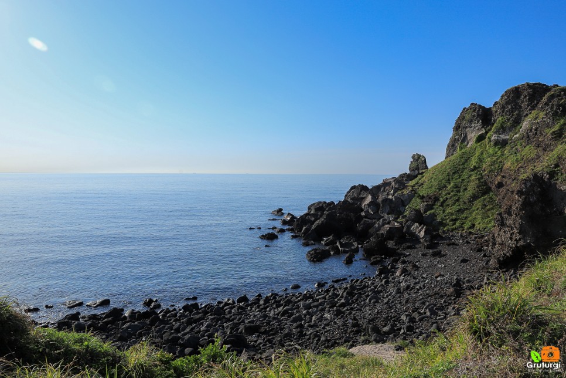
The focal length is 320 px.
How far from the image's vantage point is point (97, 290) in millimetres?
29281

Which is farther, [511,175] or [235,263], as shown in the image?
[511,175]

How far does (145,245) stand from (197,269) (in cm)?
1550

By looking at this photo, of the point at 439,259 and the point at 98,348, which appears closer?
the point at 98,348

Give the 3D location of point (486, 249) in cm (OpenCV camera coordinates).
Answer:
(2160, 643, 3347)

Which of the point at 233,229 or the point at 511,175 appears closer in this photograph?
the point at 511,175

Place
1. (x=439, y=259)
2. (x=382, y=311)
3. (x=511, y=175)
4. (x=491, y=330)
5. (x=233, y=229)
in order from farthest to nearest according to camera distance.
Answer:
(x=233, y=229) → (x=511, y=175) → (x=439, y=259) → (x=382, y=311) → (x=491, y=330)

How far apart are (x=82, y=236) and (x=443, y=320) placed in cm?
5370

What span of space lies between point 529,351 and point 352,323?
45.2ft

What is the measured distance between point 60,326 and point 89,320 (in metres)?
1.75

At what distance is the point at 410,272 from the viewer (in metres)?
30.9

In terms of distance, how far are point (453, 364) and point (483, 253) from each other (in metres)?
31.0

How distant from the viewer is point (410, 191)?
59.3 metres

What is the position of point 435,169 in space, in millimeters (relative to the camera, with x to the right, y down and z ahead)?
(31994, -4130, 66375)

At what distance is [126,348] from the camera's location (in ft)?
57.8

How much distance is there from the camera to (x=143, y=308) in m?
25.6

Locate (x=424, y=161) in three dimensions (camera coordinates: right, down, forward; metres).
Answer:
(34.15, -6.58, 76.12)

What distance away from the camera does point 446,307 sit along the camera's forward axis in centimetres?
2084

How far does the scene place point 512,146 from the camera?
182 feet

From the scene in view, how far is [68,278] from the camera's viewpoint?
32281 mm

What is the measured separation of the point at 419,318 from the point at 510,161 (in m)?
45.4

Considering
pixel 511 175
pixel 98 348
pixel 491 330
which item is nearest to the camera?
pixel 491 330

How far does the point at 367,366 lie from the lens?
12.0 meters
